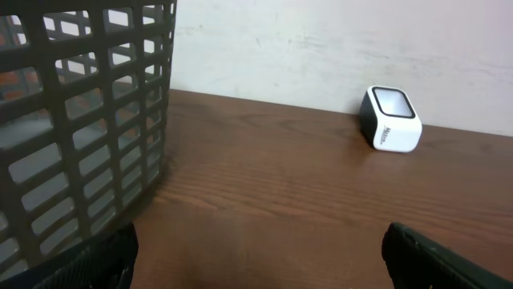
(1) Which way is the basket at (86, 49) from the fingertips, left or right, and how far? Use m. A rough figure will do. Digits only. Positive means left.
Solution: +0.10
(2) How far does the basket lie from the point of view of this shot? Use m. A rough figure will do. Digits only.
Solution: 0.15
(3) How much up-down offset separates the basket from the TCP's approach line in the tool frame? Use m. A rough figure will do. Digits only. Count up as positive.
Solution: +0.06
